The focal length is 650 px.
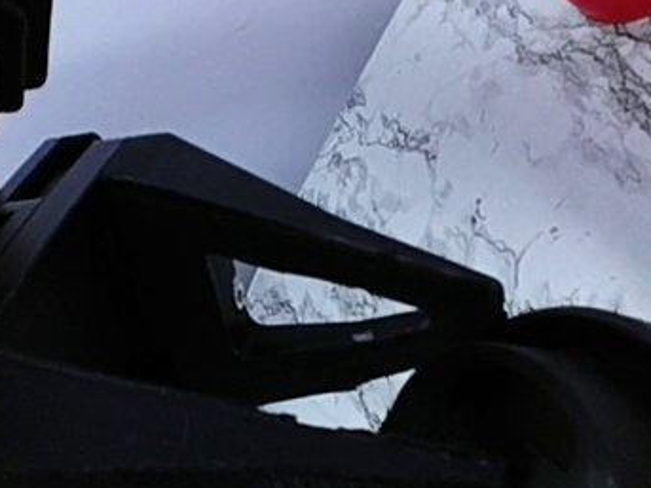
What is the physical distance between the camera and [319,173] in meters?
0.547

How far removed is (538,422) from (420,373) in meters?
0.030

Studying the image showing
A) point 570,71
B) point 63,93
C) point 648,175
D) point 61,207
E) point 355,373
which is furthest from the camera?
point 63,93

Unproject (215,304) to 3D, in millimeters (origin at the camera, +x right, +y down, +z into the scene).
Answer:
(-23, 12, 133)

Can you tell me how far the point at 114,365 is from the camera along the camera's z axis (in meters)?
0.128

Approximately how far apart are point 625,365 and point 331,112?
0.527 metres

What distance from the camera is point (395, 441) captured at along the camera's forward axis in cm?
8.5

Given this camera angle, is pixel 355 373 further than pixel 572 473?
Yes

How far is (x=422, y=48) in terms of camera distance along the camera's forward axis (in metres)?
0.454

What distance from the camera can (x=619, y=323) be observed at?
0.305ft

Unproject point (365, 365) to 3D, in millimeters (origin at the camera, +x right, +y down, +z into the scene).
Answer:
(8, 25, 134)

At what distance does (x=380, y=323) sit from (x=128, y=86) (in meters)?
0.488

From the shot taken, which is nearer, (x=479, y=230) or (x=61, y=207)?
(x=61, y=207)

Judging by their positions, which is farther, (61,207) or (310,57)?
(310,57)

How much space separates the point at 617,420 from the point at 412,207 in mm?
318

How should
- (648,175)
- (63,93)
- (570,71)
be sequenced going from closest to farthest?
1. (648,175)
2. (570,71)
3. (63,93)

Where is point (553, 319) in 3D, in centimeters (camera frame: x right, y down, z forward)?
(3.9, 1.3, 10.6)

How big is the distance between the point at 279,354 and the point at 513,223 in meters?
0.192

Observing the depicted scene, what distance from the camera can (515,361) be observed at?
0.091m

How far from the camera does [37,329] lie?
0.100 metres

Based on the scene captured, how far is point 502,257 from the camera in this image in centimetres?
29.9

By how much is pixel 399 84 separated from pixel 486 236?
191 millimetres

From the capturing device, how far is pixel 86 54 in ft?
1.752
